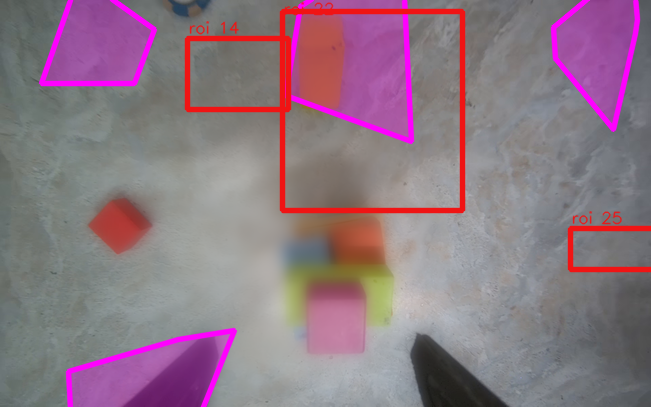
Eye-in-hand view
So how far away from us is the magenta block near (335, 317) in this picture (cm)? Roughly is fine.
11
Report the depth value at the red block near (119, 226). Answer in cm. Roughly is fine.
18
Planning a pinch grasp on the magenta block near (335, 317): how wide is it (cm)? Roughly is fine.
3
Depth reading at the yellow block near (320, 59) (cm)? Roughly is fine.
15
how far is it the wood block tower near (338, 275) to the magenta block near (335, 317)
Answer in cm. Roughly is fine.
2
